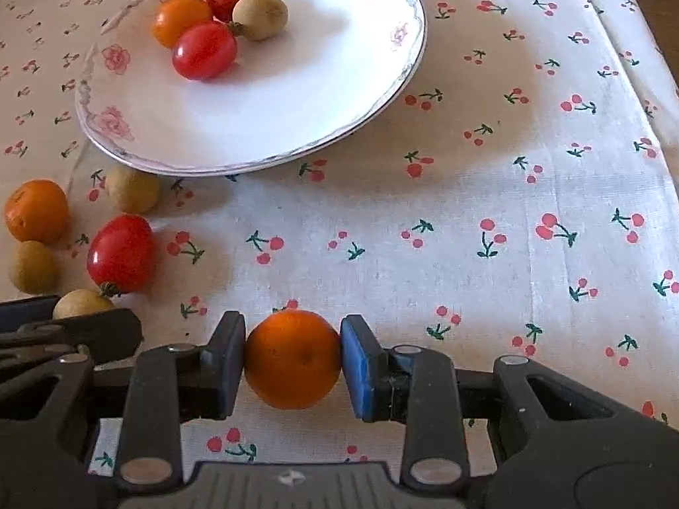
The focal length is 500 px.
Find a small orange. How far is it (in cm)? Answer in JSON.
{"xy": [292, 368], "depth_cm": 12.6}
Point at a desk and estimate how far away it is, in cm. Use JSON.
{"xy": [517, 175], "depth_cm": 20.6}
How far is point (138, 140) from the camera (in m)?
0.235
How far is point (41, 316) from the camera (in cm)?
18.4
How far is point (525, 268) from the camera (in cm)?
18.5
